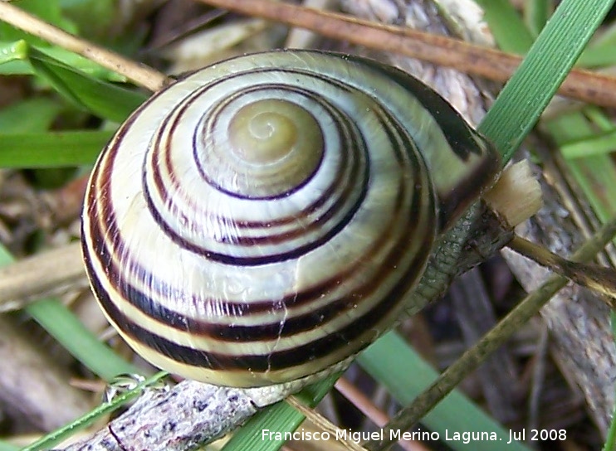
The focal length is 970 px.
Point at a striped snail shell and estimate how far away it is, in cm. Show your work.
Pixel: (275, 213)
Edge pixels: (99, 296), (464, 123)
Span in the image = √((464 - 99)² + (296 - 123)²) = 404 px
Real span ≈ 2.0 cm
Distance = focal length · real span / span in the image = 970 · 2.0 / 404 = 4.8 cm
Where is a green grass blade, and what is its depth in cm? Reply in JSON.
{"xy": [86, 89], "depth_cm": 6.1}
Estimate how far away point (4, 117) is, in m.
0.07
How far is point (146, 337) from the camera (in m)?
0.05
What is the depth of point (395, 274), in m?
0.05
